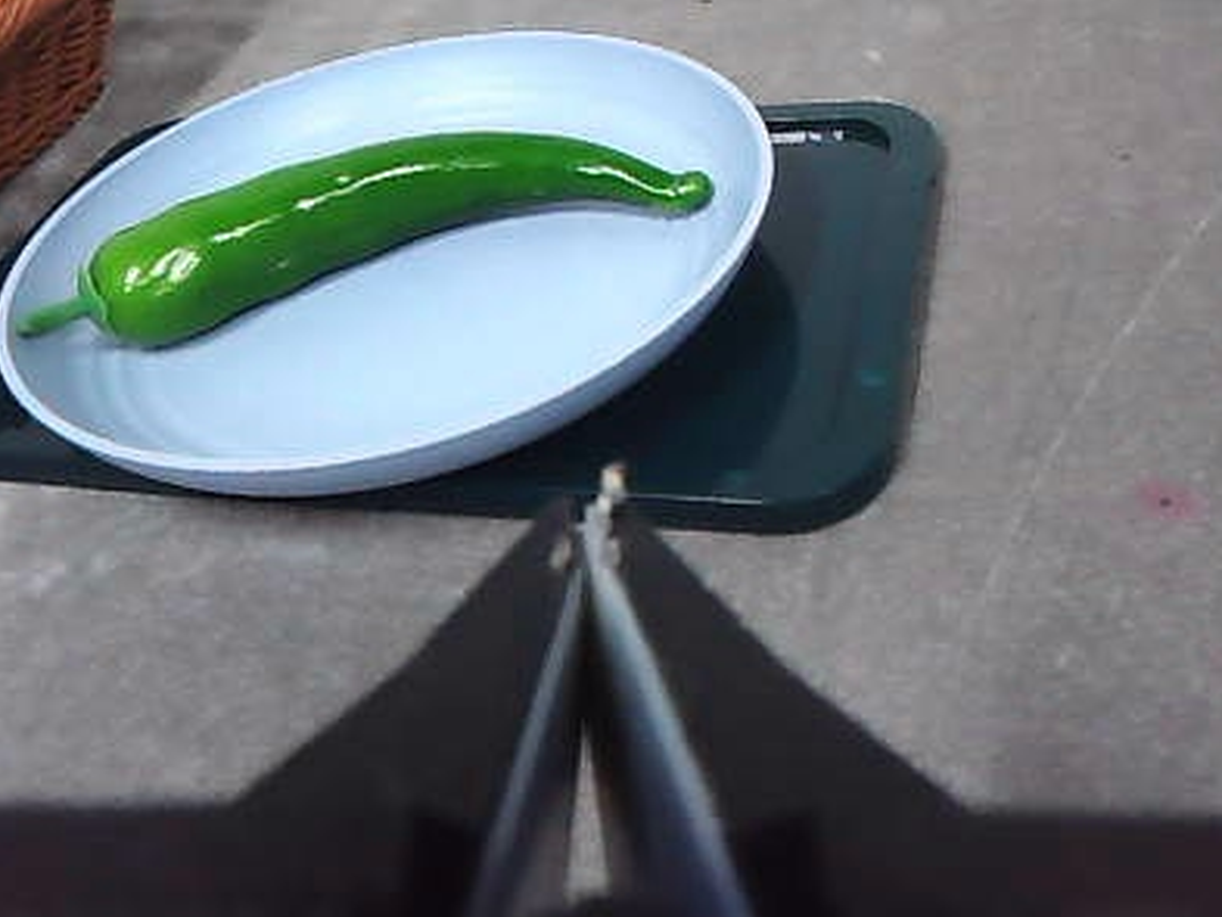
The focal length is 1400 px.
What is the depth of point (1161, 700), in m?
0.239
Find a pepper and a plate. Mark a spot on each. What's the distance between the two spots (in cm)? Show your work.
Pepper: at (178, 271), depth ≈ 35.3 cm
Plate: at (449, 349), depth ≈ 34.5 cm
Difference across the image ≈ 7.1 cm
Depth difference = 35.3 - 34.5 = 0.8 cm
Total distance = √(difference across the image² + depth difference²) = √(7.1² + 0.8²) = 7.1 cm
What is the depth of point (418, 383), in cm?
33.7
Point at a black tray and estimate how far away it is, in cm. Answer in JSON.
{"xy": [766, 427], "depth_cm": 30.5}
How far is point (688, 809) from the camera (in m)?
0.082
